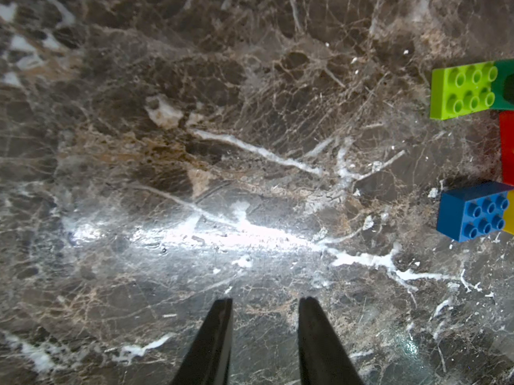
**Question:** I want to know how far the blue brick located at (473,208) is from the camera. No need to be exact. Use a full sentence.
**Answer:** The blue brick located at (473,208) appears at a camera distance of 193mm.

**Question:** Does the lime brick located at (462,96) measure less than 10mm from side to side?
**Answer:** No.

**Question:** need distance the blue brick located at (473,208) to the lime brick located at (462,96)
No need to be exact. Use a full sentence.
**Answer:** Between the blue brick located at (473,208) and the lime brick located at (462,96), the distance is 77mm.

